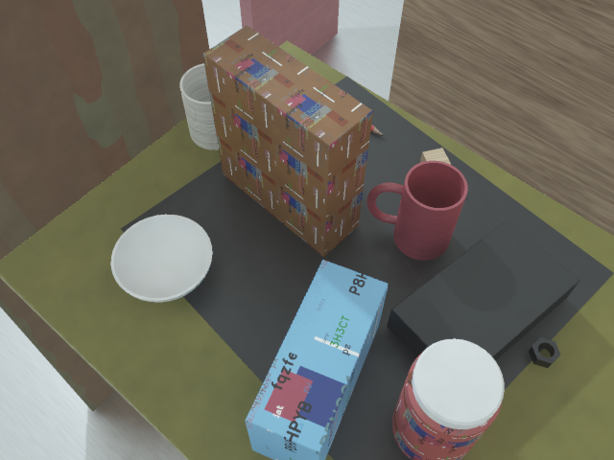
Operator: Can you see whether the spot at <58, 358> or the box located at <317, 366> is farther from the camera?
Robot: The spot at <58, 358>.
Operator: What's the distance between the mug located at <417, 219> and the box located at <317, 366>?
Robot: 20.3 centimeters.
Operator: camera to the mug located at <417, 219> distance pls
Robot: 68.2 centimeters.
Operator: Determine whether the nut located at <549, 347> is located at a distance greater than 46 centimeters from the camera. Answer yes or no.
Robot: Yes.
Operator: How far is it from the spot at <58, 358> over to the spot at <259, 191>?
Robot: 78.1 centimeters.
